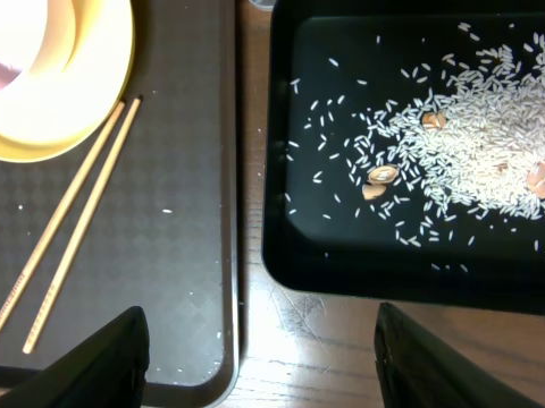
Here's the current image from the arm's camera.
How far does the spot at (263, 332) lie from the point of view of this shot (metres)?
Looks like 0.285 metres.
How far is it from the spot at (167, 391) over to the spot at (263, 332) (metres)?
roughly 0.098 metres
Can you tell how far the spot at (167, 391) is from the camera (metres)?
Maybe 0.298 metres.
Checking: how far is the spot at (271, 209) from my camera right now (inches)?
Estimated at 10.2 inches.
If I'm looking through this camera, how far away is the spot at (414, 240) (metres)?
0.258 metres.
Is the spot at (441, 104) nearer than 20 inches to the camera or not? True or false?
true
